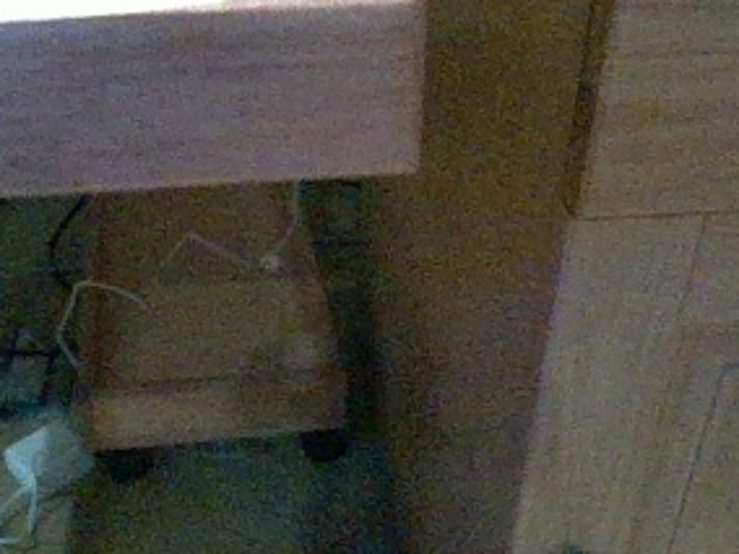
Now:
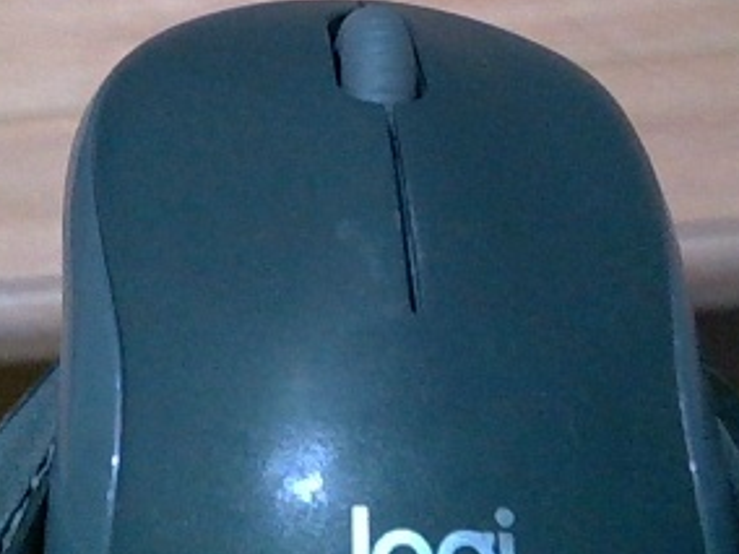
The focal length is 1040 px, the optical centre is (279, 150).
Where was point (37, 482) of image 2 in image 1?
on the gripper
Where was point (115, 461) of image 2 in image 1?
moved
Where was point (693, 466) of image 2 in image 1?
on the gripper
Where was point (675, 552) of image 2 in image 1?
on the gripper
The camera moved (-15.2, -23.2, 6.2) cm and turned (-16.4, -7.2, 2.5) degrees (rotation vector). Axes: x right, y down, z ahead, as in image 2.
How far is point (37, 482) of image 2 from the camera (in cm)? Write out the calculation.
Same point in image 1: it moves with the camera, so can't triangulate
Depth by eye ≈ 7.7 cm
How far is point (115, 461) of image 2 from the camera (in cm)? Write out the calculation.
Same point in image 1: it moved, so can't triangulate
Depth by eye ≈ 7.4 cm
